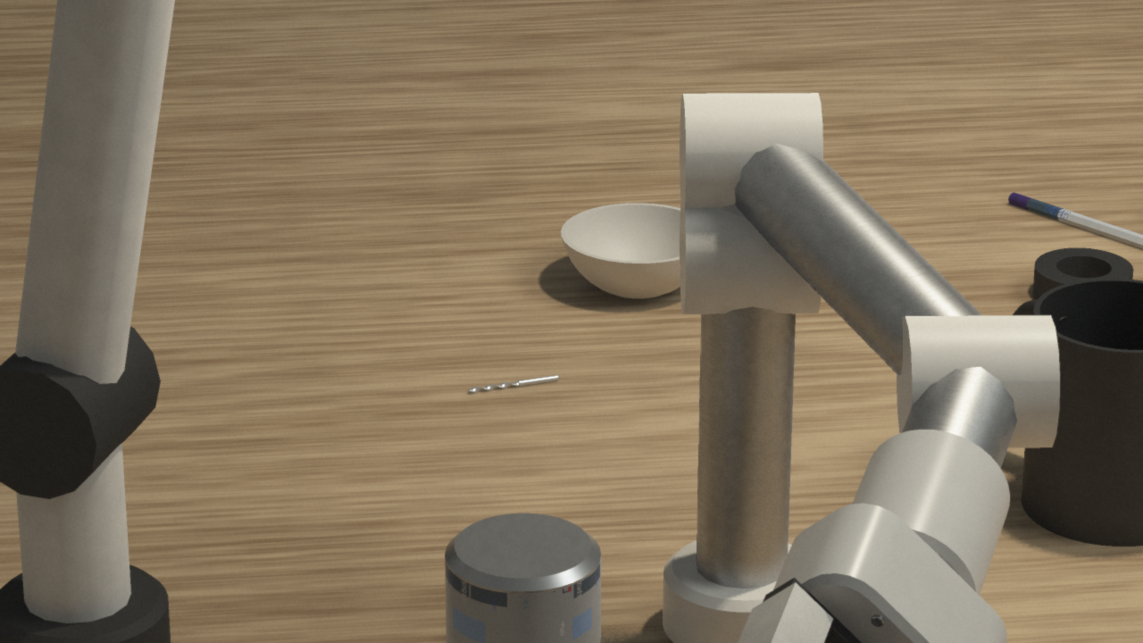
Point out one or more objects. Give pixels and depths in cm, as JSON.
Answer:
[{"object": "bowl", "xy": [627, 248], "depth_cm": 197.2}]

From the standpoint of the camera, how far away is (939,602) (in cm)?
124.6

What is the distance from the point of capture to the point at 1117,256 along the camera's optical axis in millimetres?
1940

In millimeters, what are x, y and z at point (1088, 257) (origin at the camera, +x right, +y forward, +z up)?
(303, 1941, 37)

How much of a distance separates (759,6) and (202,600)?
93.4 cm

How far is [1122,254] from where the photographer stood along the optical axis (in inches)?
78.43

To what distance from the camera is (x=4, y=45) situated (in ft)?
7.626

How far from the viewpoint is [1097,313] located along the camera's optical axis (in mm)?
1697

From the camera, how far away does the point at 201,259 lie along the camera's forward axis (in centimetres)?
198.2

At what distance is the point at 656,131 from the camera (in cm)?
217.6

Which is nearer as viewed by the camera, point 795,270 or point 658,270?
point 795,270

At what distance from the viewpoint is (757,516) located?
1.529 meters

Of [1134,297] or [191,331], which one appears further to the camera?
[191,331]

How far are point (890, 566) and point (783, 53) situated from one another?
1.113m

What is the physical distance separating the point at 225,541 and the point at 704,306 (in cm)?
31.4

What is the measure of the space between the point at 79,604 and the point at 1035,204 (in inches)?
30.21

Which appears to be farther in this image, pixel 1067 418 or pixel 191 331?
pixel 191 331

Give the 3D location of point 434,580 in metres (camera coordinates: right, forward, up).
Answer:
(-0.067, 1.623, -0.127)
